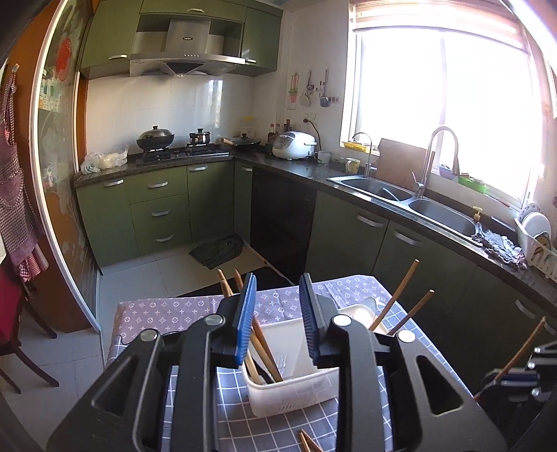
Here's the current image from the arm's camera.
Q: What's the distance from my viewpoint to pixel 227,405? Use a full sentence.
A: The depth at pixel 227,405 is 0.22 m.
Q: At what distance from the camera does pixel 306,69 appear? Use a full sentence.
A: The range from the camera to pixel 306,69 is 1.48 m.
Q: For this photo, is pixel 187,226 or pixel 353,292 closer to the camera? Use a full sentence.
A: For pixel 187,226 versus pixel 353,292, closer to the camera is pixel 353,292.
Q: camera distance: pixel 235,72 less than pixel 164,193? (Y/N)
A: N
